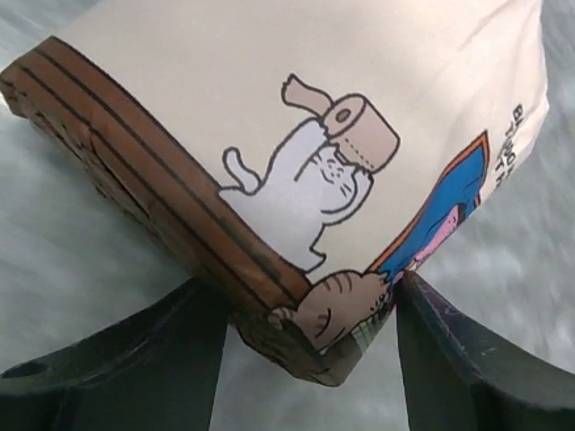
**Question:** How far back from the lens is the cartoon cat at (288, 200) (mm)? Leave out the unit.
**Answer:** 96

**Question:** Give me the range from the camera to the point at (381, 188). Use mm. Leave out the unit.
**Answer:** 103

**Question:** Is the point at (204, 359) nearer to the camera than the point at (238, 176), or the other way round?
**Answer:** point at (238, 176)

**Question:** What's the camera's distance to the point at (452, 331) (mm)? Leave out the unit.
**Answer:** 93

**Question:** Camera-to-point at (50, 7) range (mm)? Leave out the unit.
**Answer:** 176

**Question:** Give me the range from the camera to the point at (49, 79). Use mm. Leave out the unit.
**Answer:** 101

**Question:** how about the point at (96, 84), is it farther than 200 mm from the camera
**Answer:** no

